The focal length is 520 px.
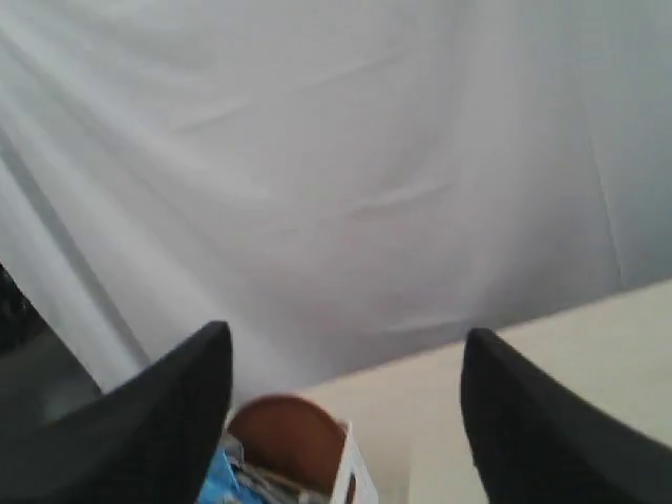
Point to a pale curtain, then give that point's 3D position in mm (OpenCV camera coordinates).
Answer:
(368,158), at (41, -90, 635)

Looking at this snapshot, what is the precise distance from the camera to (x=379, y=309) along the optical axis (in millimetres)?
742

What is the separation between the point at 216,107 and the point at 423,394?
0.428 meters

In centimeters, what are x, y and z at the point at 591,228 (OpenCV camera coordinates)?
(33.8, -0.4, 68.6)

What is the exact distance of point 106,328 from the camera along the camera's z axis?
2.466ft

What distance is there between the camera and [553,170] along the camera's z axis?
0.647m

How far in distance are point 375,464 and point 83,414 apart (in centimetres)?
54.7

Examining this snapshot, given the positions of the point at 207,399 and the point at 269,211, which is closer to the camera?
the point at 207,399

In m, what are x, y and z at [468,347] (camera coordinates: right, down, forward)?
(0.029, 0.025, 0.114)

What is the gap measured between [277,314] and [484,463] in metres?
0.651

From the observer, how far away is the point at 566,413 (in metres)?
0.080

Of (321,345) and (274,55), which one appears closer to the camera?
(274,55)

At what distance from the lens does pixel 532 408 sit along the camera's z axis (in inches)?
3.28

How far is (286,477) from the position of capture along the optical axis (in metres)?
0.525

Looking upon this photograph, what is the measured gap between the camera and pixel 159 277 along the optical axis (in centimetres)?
70.4

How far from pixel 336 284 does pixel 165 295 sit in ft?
0.770

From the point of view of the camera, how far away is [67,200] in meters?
0.665

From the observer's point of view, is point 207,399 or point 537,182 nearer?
point 207,399
